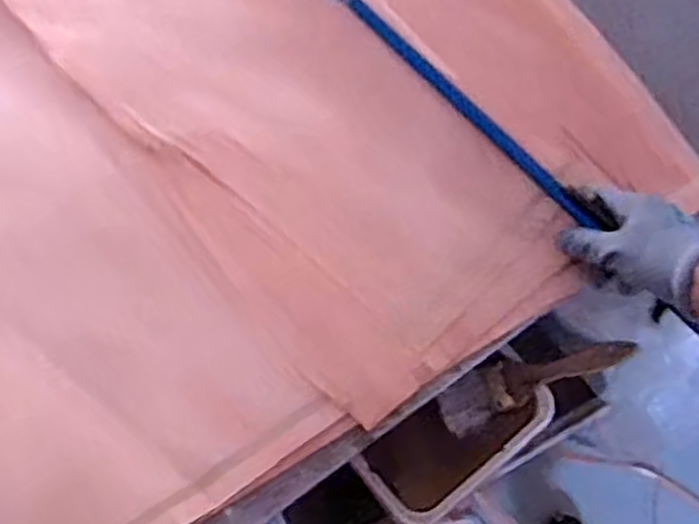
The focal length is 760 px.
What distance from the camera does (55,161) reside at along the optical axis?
2.053ft

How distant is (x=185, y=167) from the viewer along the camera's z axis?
2.068ft

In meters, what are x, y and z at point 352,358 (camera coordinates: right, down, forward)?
(0.003, 0.074, 0.583)

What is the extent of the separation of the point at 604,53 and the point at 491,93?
114 millimetres

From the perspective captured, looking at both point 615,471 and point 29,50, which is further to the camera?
point 615,471

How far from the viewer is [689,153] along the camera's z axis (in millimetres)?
673

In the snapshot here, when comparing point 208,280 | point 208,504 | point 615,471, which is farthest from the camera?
point 615,471

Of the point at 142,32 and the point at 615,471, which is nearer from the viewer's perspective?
the point at 142,32

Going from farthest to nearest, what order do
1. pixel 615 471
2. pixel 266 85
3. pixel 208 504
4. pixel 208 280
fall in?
1. pixel 615 471
2. pixel 266 85
3. pixel 208 280
4. pixel 208 504

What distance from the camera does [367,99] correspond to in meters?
0.666

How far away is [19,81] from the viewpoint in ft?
2.139

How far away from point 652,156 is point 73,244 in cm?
49.7

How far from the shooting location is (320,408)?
0.568m

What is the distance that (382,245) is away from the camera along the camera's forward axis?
24.71 inches

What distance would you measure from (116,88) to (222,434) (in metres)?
0.309

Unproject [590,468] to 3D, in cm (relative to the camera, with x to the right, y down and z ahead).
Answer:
(42.3, 36.1, 131.7)

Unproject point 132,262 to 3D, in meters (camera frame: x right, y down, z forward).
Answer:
(-0.170, 0.001, 0.601)

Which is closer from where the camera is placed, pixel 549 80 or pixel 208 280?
pixel 208 280

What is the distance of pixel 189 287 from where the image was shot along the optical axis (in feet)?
1.962

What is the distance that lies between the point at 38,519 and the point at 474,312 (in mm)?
354

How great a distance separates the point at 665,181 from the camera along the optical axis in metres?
0.664

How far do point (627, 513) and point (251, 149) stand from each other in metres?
1.024
